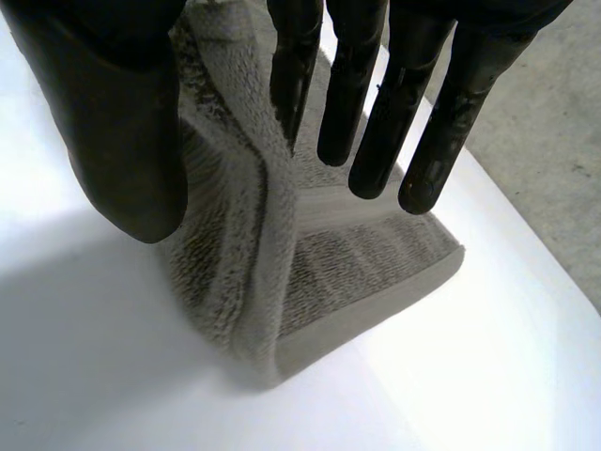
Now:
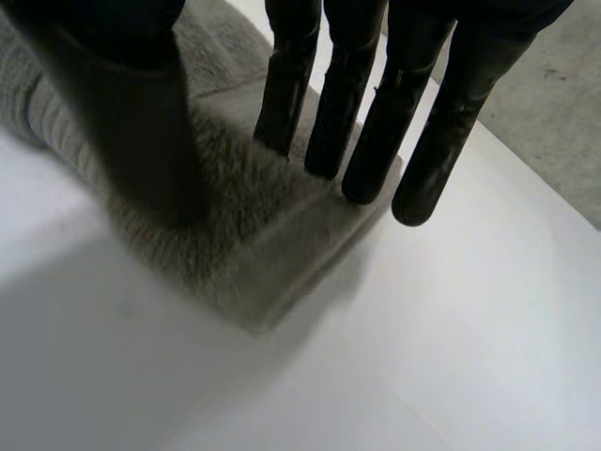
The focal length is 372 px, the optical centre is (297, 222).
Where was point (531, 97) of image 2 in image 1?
[556, 185]
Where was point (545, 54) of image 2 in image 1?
[574, 151]
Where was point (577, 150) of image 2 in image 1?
[590, 240]
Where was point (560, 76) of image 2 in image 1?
[585, 173]
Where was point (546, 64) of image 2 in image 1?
[574, 159]
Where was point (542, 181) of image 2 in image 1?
[554, 261]
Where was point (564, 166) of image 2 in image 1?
[577, 251]
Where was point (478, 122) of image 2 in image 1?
[504, 198]
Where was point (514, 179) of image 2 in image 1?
[529, 259]
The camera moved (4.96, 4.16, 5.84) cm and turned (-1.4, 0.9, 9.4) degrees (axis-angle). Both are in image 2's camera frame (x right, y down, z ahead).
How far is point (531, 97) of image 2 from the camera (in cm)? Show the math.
Same point in image 1: (556, 185)
Lens distortion: small
Corrected for the turn = (556, 185) rotated by (1.4, -0.9, -9.4) degrees = (538, 135)
Parallax in y = 135 - 97 = 38 px
Pixels from centre = 135 - 222 = -87 px
Depth = (focal length × move down - pixels from centre × move ahead) / parallax = (372 × 4.16 - (-87) × 5.84) / 38 = (1547.52 - (-508.08)) / 38 = 2055.6 / 38 = 54.1 cm
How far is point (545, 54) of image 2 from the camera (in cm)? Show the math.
Same point in image 1: (574, 151)
Lens distortion: small
Corrected for the turn = (574, 151) rotated by (1.4, -0.9, -9.4) degrees = (551, 99)
Parallax in y = 99 - 54 = 45 px
Pixels from centre = 99 - 222 = -123 px
Depth = (focal length × move down - pixels from centre × move ahead) / parallax = (372 × 4.16 - (-123) × 5.84) / 45 = (1547.52 - (-718.32)) / 45 = 2265.84 / 45 = 50.4 cm
